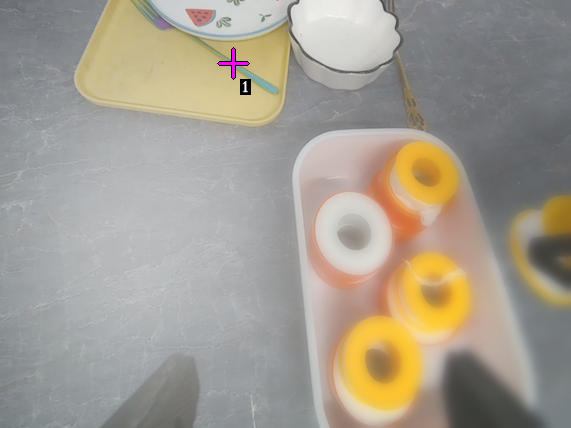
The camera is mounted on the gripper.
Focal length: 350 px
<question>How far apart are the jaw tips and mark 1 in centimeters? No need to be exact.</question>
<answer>37 centimetres</answer>
